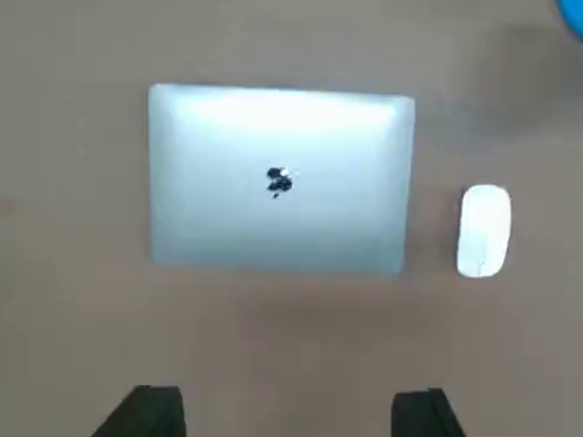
In camera coordinates, the spot at (454,126) has a depth of 56.9 cm.
The vector from the laptop located at (280,180) to the mouse located at (483,229) has a length of 24.8 cm.
The distance of the spot at (383,105) from the spot at (275,352) is about 33.2 cm.
